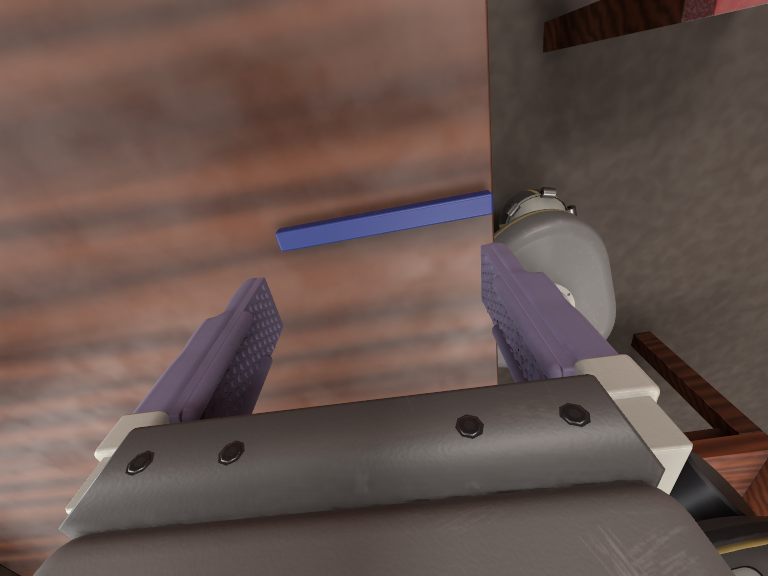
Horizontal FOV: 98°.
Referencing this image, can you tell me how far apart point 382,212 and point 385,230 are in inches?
0.46

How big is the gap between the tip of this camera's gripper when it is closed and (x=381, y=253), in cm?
8.5

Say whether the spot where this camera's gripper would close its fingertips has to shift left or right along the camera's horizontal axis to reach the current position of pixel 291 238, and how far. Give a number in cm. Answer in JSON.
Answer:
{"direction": "left", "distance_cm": 5.6}

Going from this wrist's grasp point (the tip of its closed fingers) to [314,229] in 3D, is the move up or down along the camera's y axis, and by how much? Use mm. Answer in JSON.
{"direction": "up", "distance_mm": 37}

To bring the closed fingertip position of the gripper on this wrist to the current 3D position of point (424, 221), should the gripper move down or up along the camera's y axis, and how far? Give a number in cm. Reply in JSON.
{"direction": "up", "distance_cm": 4.2}

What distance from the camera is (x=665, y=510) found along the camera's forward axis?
0.043 metres

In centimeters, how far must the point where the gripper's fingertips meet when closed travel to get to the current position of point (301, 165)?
10.1

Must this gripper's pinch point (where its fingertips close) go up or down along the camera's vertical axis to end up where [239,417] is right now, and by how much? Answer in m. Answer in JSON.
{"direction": "down", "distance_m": 0.026}

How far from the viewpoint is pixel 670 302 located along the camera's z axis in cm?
119.9

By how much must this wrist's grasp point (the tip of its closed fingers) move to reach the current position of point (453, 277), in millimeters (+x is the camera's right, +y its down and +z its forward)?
(55, -8, 92)

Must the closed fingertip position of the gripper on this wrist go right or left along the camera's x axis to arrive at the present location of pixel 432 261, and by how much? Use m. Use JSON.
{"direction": "right", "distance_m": 0.038}

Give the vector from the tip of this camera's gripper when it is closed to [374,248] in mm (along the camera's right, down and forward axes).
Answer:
(-3, -27, 79)

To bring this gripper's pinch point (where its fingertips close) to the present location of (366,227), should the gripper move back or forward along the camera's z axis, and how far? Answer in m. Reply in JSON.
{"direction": "forward", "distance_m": 0.061}

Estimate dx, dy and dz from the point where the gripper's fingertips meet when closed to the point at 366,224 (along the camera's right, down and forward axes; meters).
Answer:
(-0.007, -0.040, 0.060)

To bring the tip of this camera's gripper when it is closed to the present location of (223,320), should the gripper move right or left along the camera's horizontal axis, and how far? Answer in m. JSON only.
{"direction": "left", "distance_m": 0.054}

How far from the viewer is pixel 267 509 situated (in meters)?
0.052

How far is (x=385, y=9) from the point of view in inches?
6.58

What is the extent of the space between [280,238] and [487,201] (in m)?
0.133

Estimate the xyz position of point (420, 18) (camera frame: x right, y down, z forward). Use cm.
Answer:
(1.8, -13.6, 16.9)
